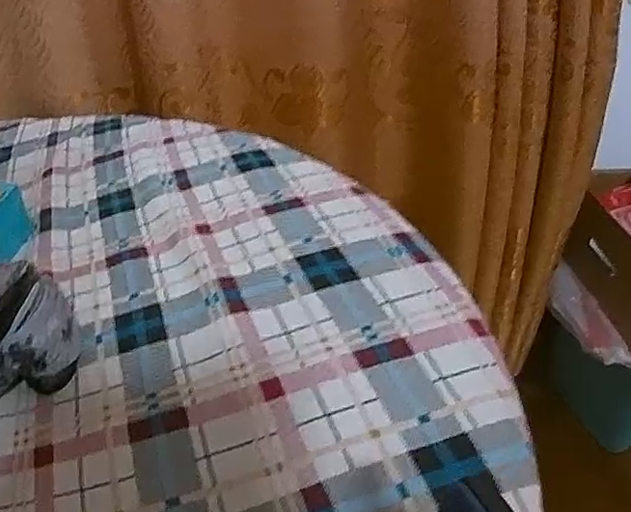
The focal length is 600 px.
In this image, the depth of the point at (x=500, y=333) is roughly 82.5cm.
Measured from the camera, the point at (x=479, y=128) is 63.9cm away.
Comparing the point at (x=565, y=274) with the point at (x=99, y=367), the object at greater depth is the point at (x=565, y=274).
The point at (x=26, y=218) lies at roughly 29.0cm from the camera.
